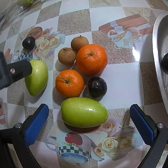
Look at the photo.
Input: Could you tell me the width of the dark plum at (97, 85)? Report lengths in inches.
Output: 1.0 in
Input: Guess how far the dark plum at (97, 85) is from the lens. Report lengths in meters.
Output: 0.111 m
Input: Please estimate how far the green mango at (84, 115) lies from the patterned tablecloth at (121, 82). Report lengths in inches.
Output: 2.6 in
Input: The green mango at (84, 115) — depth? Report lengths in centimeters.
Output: 9.6 cm
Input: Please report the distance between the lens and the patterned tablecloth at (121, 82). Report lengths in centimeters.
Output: 12.7 cm
